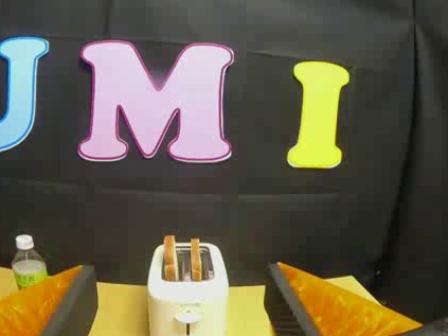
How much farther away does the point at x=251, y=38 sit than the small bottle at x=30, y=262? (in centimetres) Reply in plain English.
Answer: The gap is 25 cm.
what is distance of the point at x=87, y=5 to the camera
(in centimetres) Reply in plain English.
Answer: Its depth is about 65 cm.
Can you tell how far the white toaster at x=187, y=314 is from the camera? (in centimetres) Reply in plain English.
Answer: I'd say 45 cm.
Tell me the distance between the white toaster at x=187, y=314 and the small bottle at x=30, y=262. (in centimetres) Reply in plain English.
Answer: They're about 27 cm apart.
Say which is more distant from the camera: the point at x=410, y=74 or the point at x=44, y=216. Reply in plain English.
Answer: The point at x=410, y=74, it's more distant.
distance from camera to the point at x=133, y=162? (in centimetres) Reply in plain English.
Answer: Looks like 73 cm.
